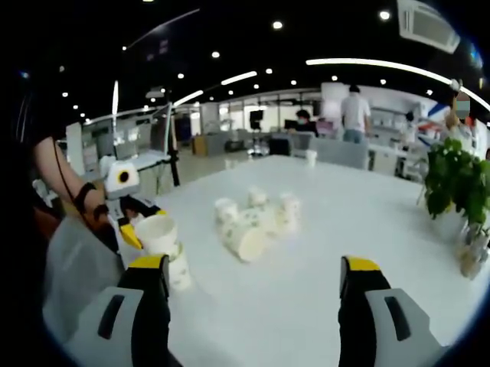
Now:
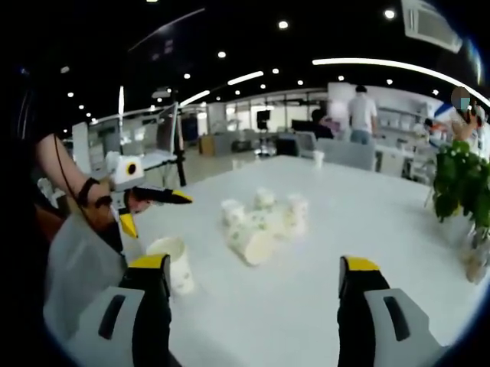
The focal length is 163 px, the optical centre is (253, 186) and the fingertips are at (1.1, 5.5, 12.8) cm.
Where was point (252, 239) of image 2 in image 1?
[245, 237]
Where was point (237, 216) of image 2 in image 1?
[231, 215]
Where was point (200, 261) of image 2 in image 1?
[196, 258]
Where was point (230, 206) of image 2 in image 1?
[223, 204]
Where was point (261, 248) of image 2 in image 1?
[254, 245]
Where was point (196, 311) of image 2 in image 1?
[193, 309]
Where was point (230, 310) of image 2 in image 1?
[225, 306]
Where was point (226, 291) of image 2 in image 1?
[221, 288]
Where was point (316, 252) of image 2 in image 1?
[309, 250]
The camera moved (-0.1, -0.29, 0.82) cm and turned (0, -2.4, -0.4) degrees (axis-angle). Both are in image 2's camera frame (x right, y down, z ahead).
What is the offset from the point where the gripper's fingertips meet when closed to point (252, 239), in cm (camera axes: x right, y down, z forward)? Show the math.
In image 1: (245, 237)
Lens distortion: small
With the camera's turn undone = (245, 237) rotated by (0, 2.4, 0.4) degrees = (251, 237)
Parallax in y = 237 − 239 = -2 px, too small to triangulate
Depth by eye ≈ 28.8 cm
Right of the camera ≈ -0.2 cm
Down from the camera ≈ 9.9 cm
Offset = (right, down, depth) − fingertips = (-0.2, 9.9, 28.8) − (1.1, 5.5, 12.8) = (-1.3, 4.4, 16.0) cm
Is that point where the fingertips would close? no
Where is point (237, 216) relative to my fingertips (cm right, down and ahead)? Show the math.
In image 1: (231, 215)
Lens distortion: small
With the camera's turn undone = (231, 215) rotated by (0, 2.4, 0.4) degrees = (238, 215)
Parallax in x = 238 − 237 = 1 px, too small to triangulate
Depth by eye ≈ 35.6 cm
Right of the camera ≈ -3.5 cm
Down from the camera ≈ 6.8 cm
Offset = (right, down, depth) − fingertips = (-3.5, 6.8, 35.6) − (1.1, 5.5, 12.8) = (-4.6, 1.3, 22.8) cm
Is that point where the fingertips would close? no
